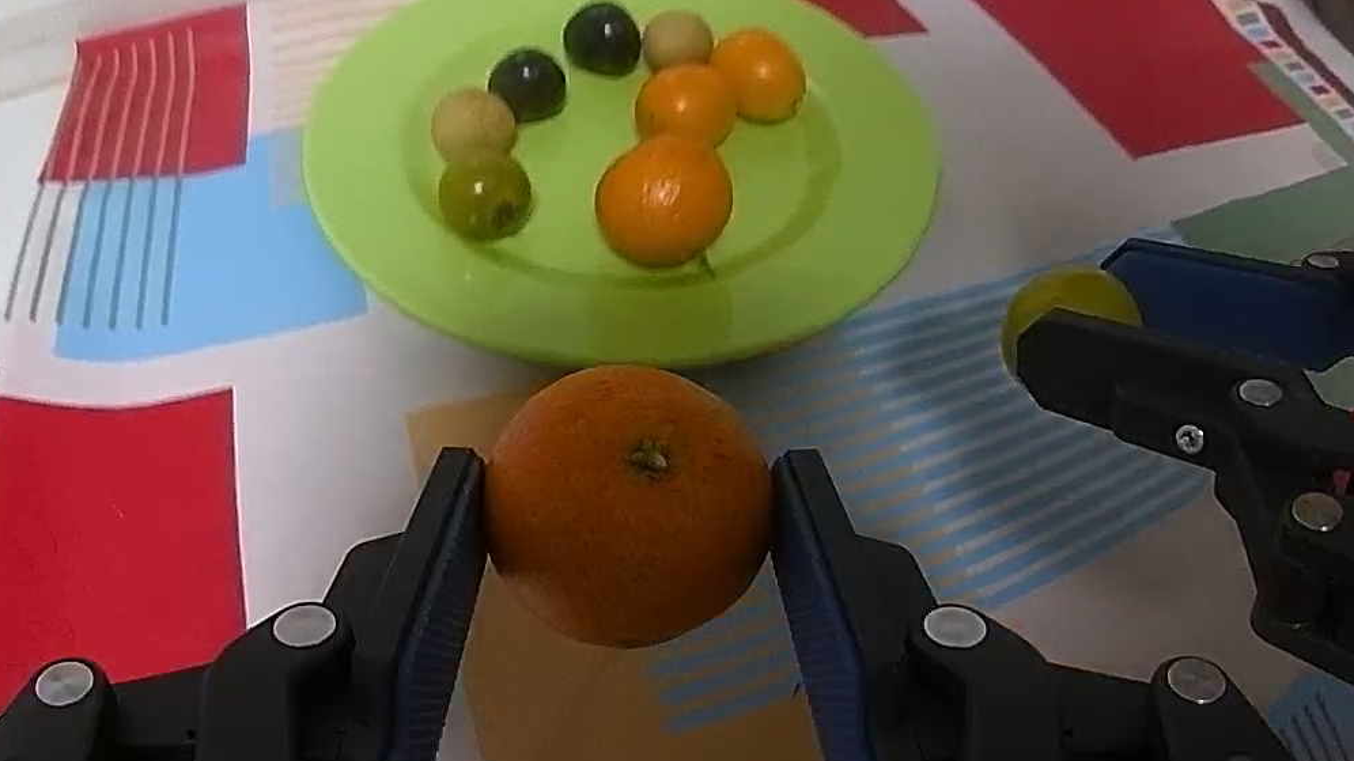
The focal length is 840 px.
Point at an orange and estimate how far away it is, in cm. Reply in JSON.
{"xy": [626, 485], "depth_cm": 9.7}
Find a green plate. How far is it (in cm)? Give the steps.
Location: (838, 185)
Endpoints: (303, 158), (937, 166)
Apparent size = sqrt((937 - 303)^2 + (166 - 158)^2) = 634 px
Actual size ≈ 21.4 cm
Depth = focal length * actual size / apparent size = 840 * 21.4 / 634 = 28.4 cm
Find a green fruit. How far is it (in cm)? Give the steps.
Location: (483, 190)
Endpoints: (438, 197), (532, 197)
Apparent size = 532 - 438 = 94 px
Actual size ≈ 2.9 cm
Depth = focal length * actual size / apparent size = 840 * 2.9 / 94 = 25.9 cm
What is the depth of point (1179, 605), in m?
0.18
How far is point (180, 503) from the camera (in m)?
0.19
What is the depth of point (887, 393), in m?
0.23
